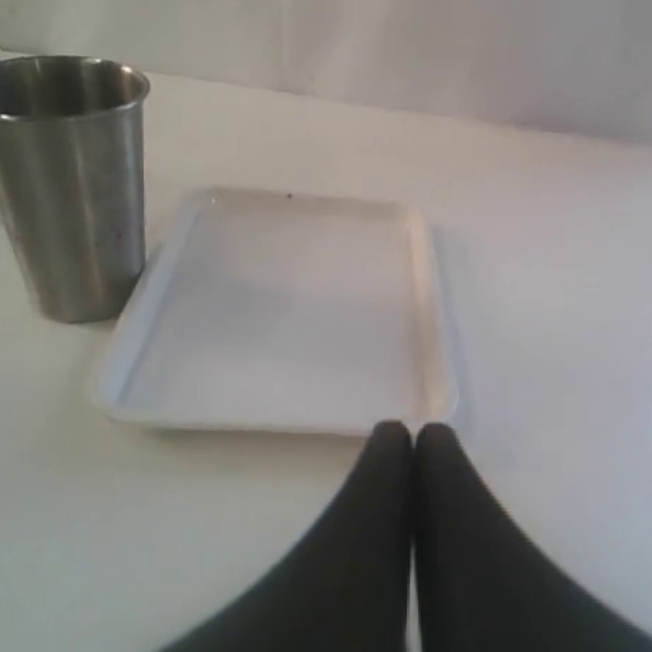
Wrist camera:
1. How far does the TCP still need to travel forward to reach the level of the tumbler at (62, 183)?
About 9.1 inches along the axis.
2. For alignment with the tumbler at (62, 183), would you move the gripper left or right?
The answer is left.
